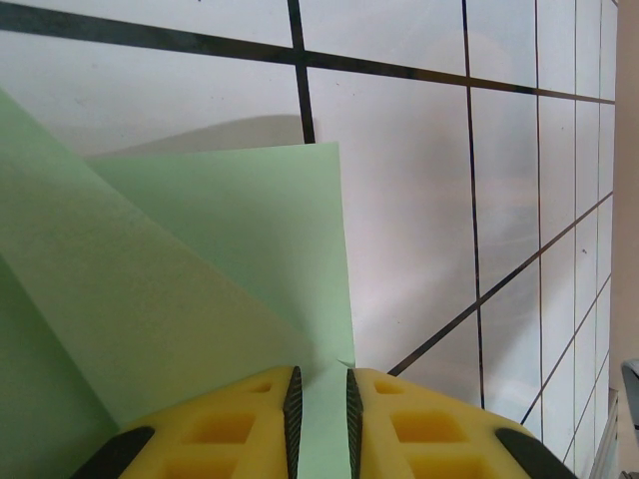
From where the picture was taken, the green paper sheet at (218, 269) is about eighty-two millimetres away.
